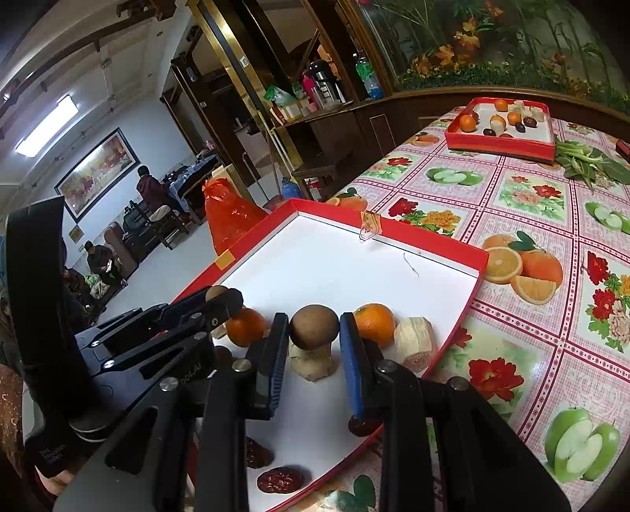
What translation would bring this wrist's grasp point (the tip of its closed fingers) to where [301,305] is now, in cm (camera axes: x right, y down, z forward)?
(-1.1, 0.5, 9.0)

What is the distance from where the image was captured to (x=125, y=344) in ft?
0.388

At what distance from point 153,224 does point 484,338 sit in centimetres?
375.4

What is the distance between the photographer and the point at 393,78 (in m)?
1.064

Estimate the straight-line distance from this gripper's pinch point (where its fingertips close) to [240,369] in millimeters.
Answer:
60

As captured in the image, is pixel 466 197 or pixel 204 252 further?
pixel 204 252

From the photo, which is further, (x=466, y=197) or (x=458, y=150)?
(x=458, y=150)

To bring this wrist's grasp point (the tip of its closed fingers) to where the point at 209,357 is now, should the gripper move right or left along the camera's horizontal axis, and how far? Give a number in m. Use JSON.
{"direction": "left", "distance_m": 0.050}

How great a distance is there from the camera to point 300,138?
194.1 cm

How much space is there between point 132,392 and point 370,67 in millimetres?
1554

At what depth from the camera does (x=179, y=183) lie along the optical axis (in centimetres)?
299.9

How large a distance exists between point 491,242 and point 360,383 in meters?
0.201

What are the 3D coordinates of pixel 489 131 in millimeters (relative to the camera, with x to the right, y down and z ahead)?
(311, -225, 296)

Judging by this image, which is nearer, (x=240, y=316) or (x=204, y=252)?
(x=240, y=316)

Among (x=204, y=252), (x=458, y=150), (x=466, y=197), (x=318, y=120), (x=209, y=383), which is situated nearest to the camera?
(x=209, y=383)

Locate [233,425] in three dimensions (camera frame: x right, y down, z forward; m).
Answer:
(-0.021, 0.044, 0.051)

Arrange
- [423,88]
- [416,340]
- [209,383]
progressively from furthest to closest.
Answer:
[423,88]
[416,340]
[209,383]

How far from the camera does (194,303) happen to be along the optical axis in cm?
16.6

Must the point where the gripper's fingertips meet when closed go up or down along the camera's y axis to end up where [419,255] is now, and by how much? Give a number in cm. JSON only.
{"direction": "up", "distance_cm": 4.1}

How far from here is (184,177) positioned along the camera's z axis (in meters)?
3.057

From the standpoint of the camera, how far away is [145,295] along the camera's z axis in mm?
2410

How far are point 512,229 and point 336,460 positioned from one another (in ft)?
0.824

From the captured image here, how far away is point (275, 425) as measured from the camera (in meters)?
0.140

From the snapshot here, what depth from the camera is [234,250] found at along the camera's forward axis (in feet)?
0.995

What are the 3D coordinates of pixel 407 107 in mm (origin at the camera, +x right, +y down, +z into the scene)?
(540, -860, 1098)

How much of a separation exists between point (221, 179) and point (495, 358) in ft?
3.275

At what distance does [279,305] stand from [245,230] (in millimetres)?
786
